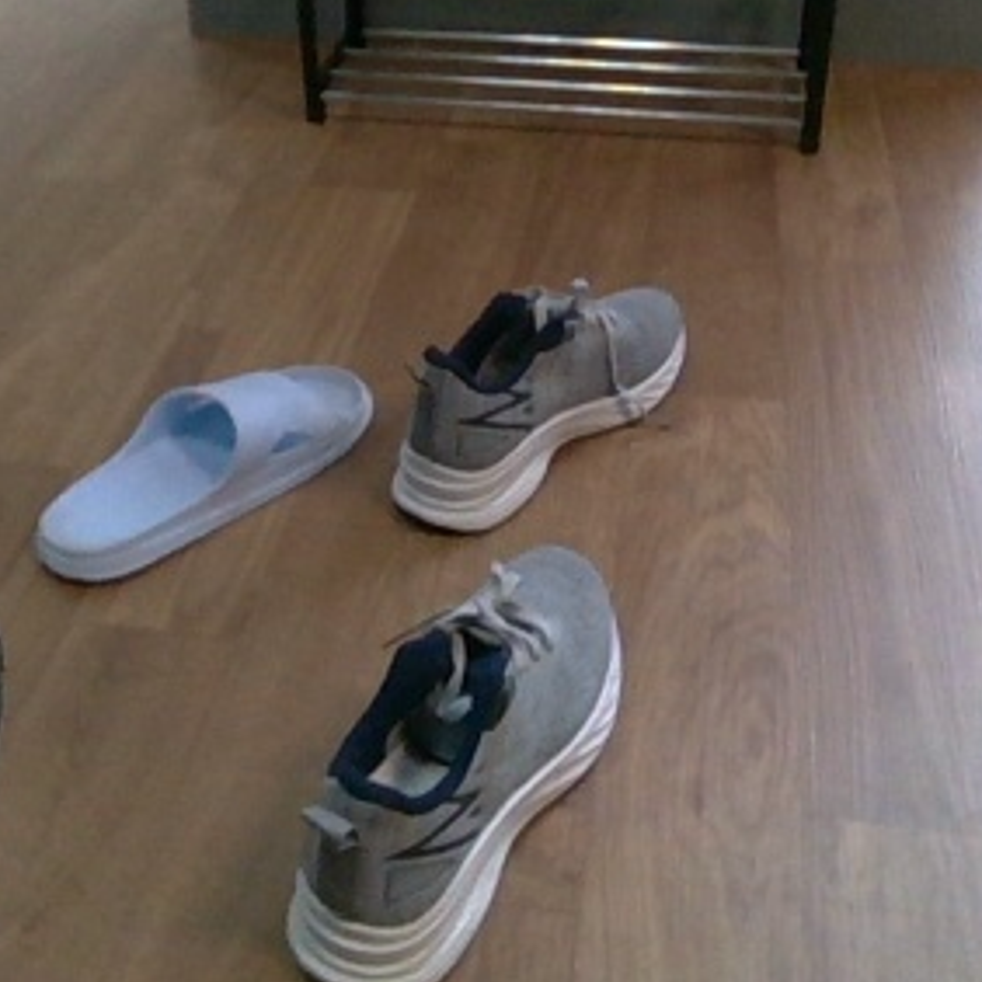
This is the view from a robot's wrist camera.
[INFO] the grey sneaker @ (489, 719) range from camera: 62.3 centimeters.
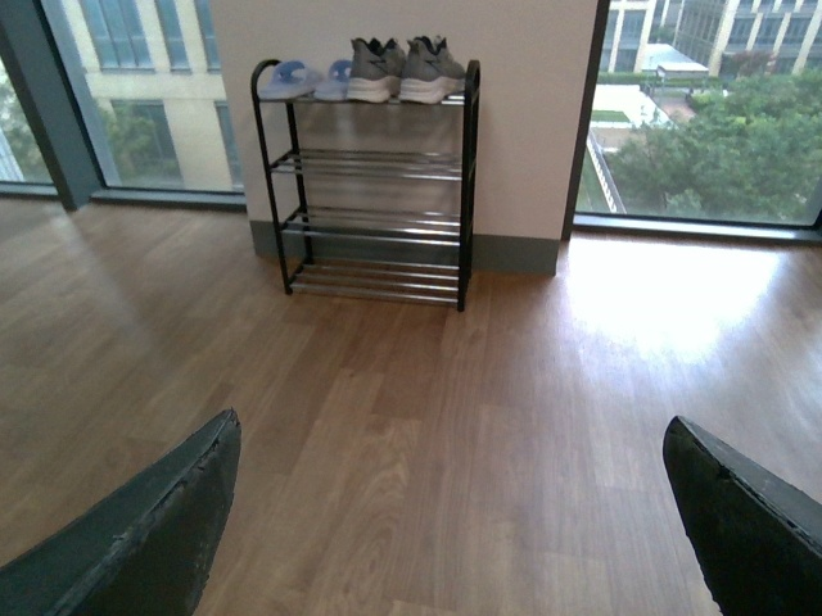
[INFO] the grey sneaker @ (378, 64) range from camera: 113.2 centimeters.
